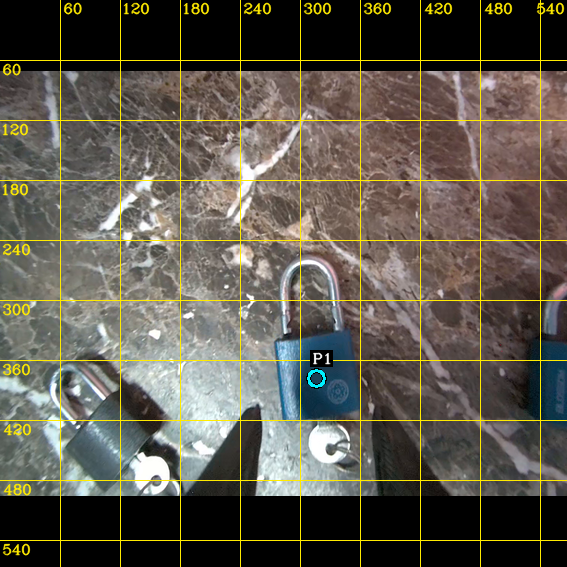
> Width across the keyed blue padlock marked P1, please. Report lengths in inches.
Around 1.4 inches across.
